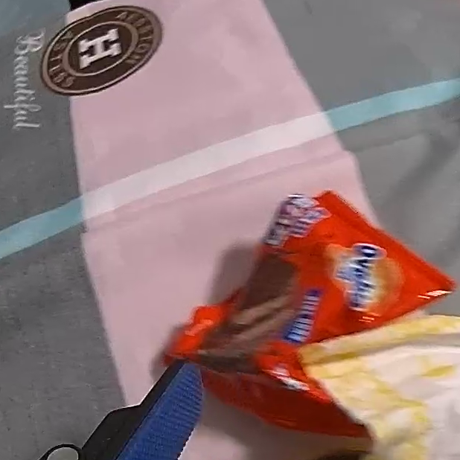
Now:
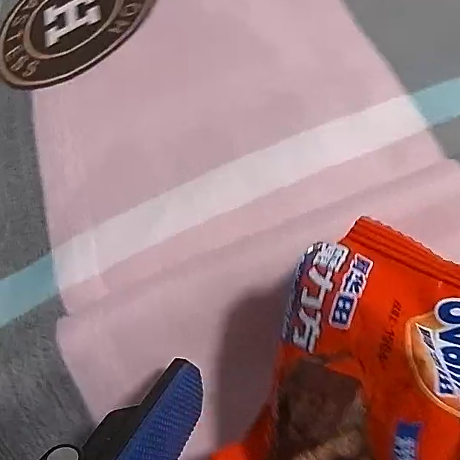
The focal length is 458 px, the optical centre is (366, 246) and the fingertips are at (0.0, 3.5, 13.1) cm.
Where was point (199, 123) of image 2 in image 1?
[184, 125]
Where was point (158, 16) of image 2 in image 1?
[160, 54]
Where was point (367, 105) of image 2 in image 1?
[294, 117]
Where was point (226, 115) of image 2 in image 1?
[201, 121]
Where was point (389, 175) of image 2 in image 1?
[302, 159]
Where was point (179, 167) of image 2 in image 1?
[168, 151]
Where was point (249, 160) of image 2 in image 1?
[213, 148]
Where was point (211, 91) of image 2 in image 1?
[193, 105]
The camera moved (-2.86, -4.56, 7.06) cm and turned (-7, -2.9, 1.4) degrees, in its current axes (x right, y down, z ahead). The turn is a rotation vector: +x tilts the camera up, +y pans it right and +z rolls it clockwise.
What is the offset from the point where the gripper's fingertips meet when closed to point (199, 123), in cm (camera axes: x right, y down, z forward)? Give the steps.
In image 1: (184, 125)
Lens distortion: too large to triangulate
Depth by eye ≈ 14.3 cm
Right of the camera ≈ -5.6 cm
Down from the camera ≈ -4.1 cm
From the fingertips = (right, down, depth) − fingertips = (-5.6, -4.1, 14.3) − (0.0, 3.5, 13.1) = (-5.6, -7.6, 1.2) cm
Between the fingers? no
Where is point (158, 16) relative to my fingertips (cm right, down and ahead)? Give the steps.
In image 1: (160, 54)
Lens distortion: large, but it has little effect on this depth
With the camera's turn undone = (160, 54) rotated by (7, 2.9, -1.4) degrees = (170, -5)
Parallax in y = -5 − 16 = -21 px
Pixels from centre = -5 − 246 = -251 px
Depth = (focal length × move down − pixels from centre × move ahead) ÷ parallax = (458 × (-4.56) − (-251) × 7.06) ÷ (-21) = (-2088.48 − (-1772.06)) ÷ (-21) = -316.42 ÷ (-21) = 15.1 cm
Right of the camera ≈ -8.2 cm
Down from the camera ≈ -9.0 cm
From the fingertips = (right, down, depth) − fingertips = (-8.2, -9.0, 15.1) − (0.0, 3.5, 13.1) = (-8.2, -12.5, 2.0) cm
Between the fingers? no
